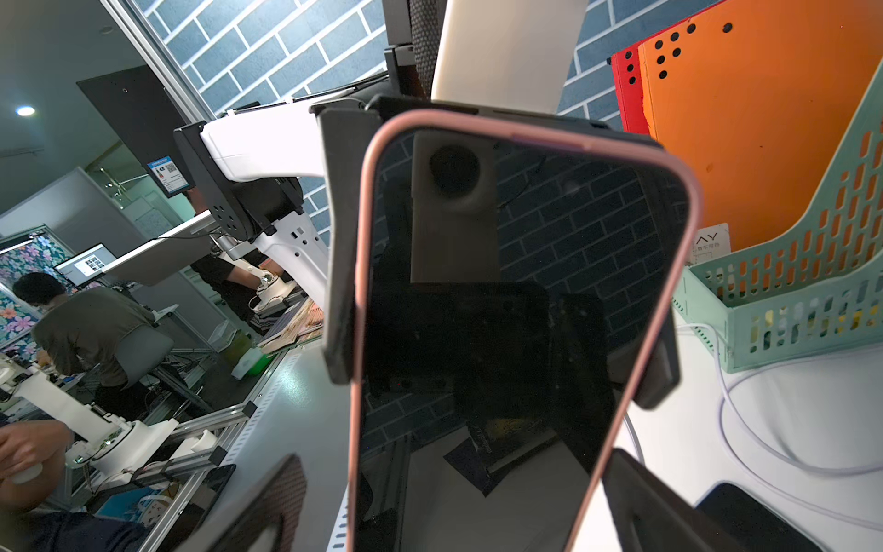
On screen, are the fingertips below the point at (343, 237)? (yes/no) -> yes
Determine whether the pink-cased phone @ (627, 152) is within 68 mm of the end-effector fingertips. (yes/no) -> no
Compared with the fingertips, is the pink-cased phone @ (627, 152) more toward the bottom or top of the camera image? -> top
